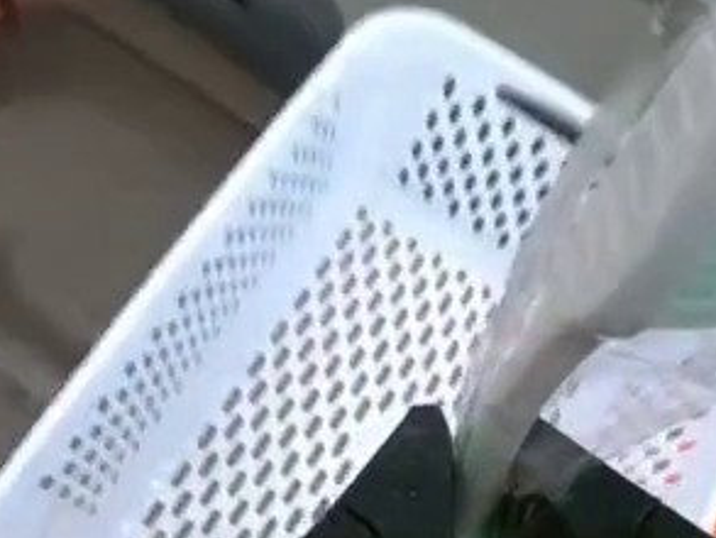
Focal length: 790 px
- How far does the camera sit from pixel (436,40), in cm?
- Estimated at 23.0 centimeters.
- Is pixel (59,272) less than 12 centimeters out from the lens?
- No
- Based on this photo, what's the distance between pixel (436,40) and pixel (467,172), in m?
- My estimate is 0.043 meters.
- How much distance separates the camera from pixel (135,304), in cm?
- Pixel (135,304) sits about 18.4 centimeters away.
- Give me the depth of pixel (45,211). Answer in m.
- Its depth is about 0.281 meters.
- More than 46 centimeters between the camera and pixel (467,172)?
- No
